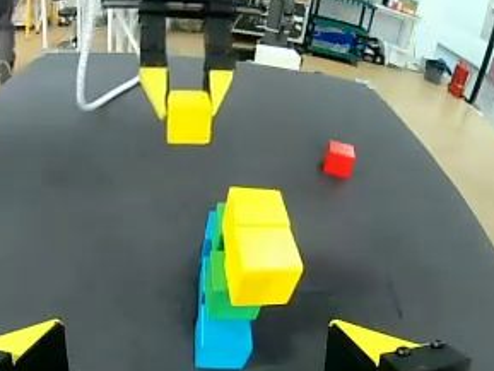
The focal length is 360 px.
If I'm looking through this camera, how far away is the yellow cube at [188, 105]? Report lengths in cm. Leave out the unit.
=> 24.9
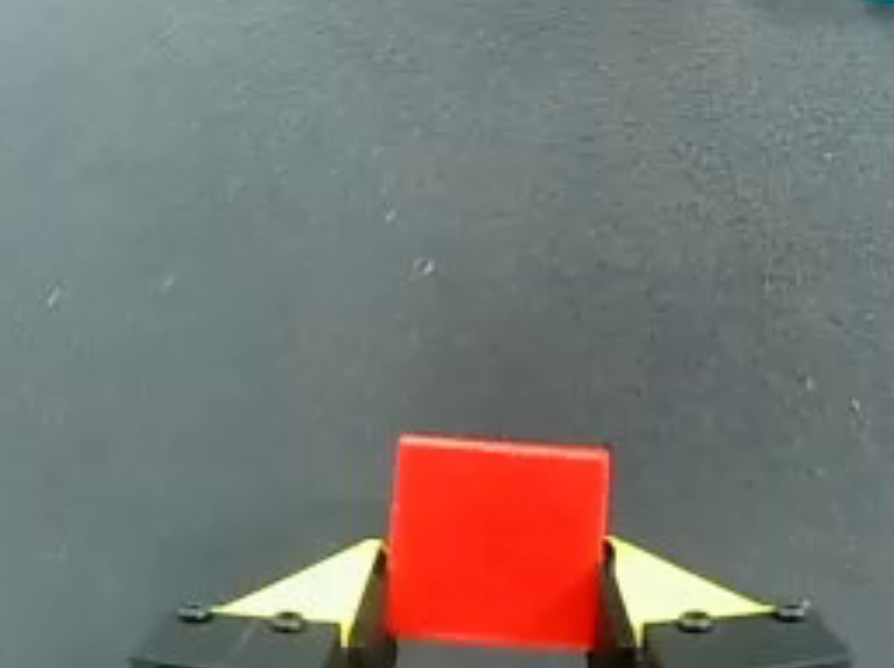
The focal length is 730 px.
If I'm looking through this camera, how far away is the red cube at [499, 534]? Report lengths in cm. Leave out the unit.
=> 10.0
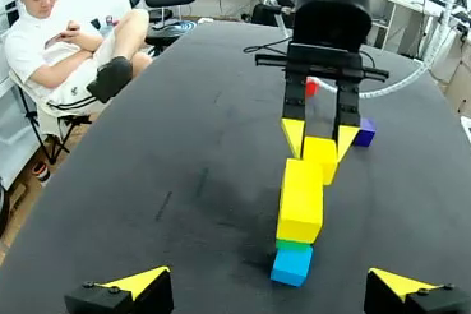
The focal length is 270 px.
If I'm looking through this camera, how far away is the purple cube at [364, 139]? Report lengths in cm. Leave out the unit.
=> 37.7
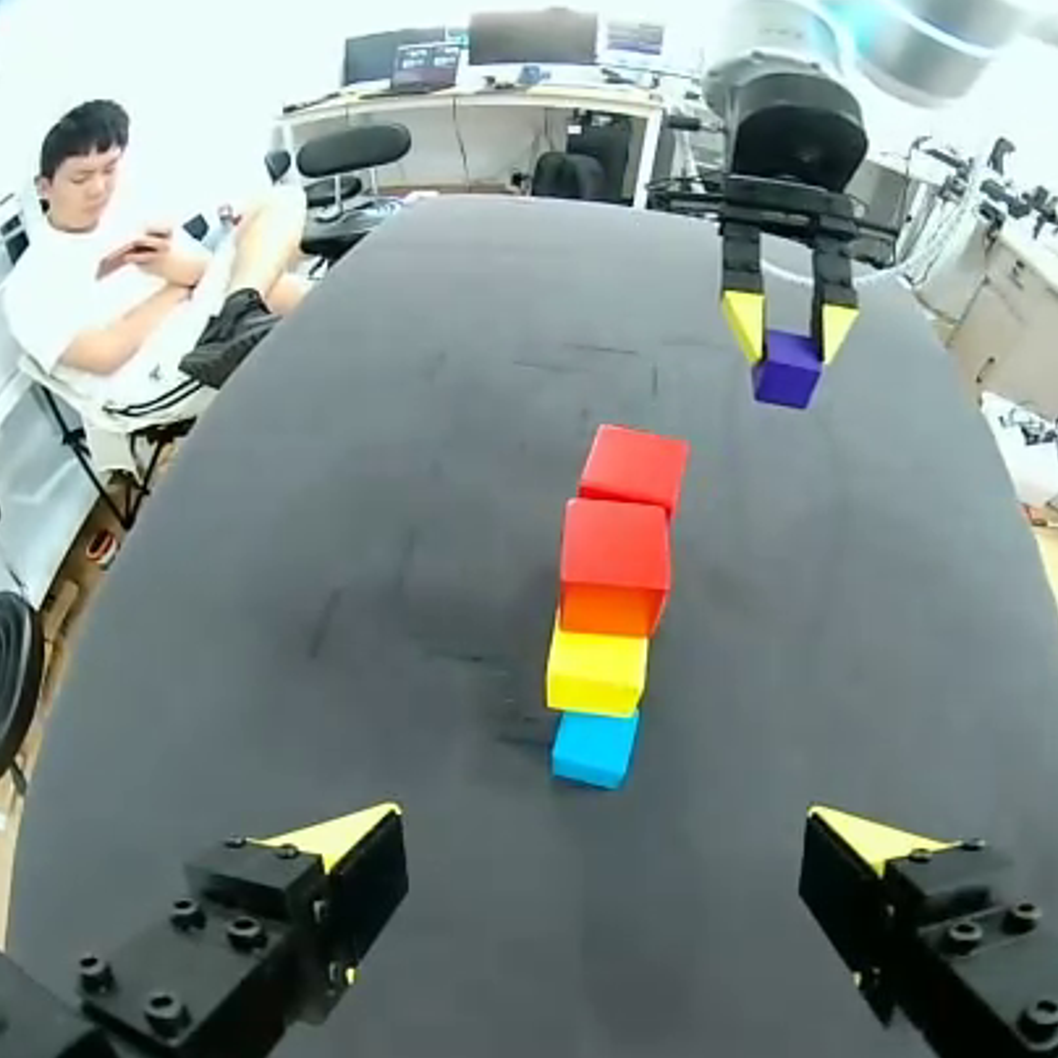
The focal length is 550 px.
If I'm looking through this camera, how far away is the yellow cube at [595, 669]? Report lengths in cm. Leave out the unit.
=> 17.1
